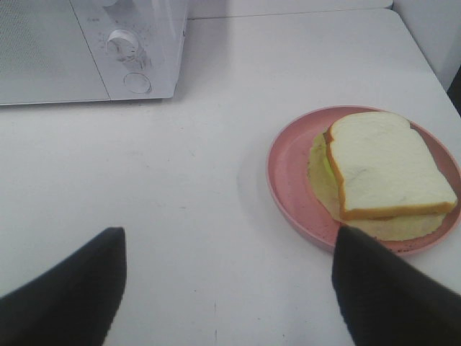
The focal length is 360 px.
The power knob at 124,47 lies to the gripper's left.
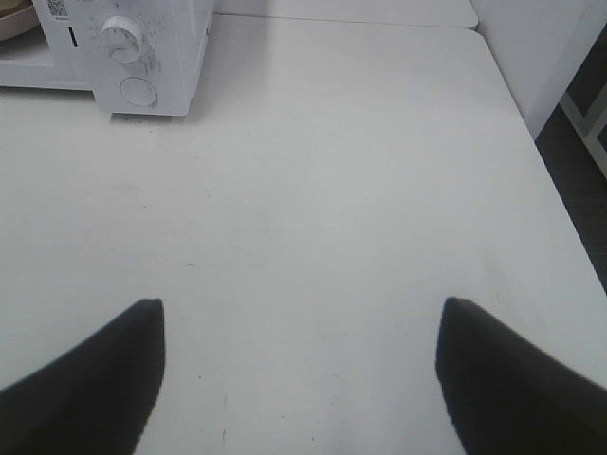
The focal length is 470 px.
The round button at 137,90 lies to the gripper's left.
